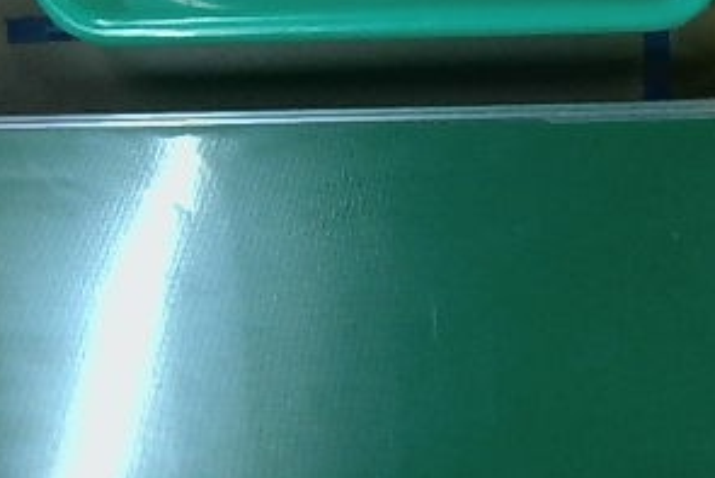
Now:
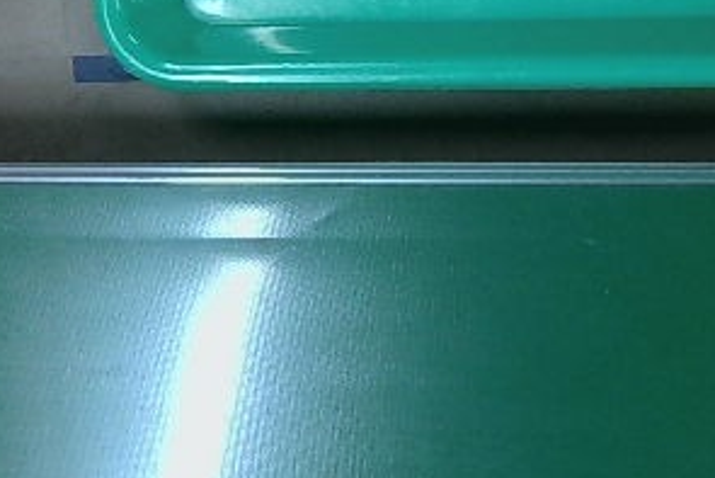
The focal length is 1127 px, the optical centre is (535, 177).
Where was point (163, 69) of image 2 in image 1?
[95, 25]
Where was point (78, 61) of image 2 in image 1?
[11, 24]
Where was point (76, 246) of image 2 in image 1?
[12, 188]
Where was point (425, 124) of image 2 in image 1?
[347, 77]
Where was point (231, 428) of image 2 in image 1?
[165, 360]
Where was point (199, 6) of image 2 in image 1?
out of view
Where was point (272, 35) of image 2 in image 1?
out of view
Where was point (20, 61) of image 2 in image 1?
out of view
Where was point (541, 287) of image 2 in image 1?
[457, 215]
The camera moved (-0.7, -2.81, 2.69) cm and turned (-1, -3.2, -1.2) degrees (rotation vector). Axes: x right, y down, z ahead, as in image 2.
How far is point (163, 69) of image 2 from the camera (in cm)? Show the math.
Same point in image 1: (95, 25)
Lens distortion: small
Without the rotation = (95, 25) rotated by (1, 3.2, 1.2) degrees = (168, 0)
Disparity in y = 0 - 69 = -69 px
Pixels from centre = 0 - 177 = -177 px
Depth = (focal length · move down - pixels from centre · move ahead) / disparity = (1127 · (-2.81) - (-177) · 2.69) / (-69) = (-3166.87 - (-476.13)) / (-69) = -2690.74 / (-69) = 39.0 cm
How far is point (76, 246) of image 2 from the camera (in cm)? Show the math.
Same point in image 1: (12, 188)
Lens distortion: small
Without the rotation = (12, 188) rotated by (1, 3.2, 1.2) degrees = (87, 158)
Disparity in y = 158 - 246 = -88 px
Pixels from centre = 158 - 177 = -19 px
Depth = (focal length · move down - pixels from centre · move ahead) / disparity = (1127 · (-2.81) - (-19) · 2.69) / (-88) = (-3166.87 - (-51.11)) / (-88) = -3115.76 / (-88) = 35.4 cm
